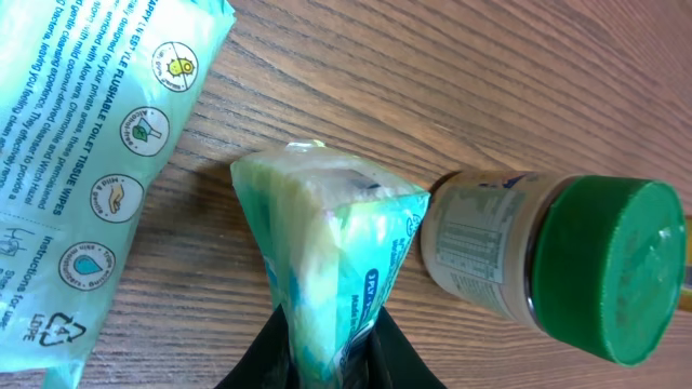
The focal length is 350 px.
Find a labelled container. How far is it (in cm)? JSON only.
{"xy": [554, 247], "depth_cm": 11.9}
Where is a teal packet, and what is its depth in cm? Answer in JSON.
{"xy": [106, 58], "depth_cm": 8.5}
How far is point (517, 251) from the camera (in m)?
0.13
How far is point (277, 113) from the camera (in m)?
0.14
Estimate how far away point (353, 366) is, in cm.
7.4
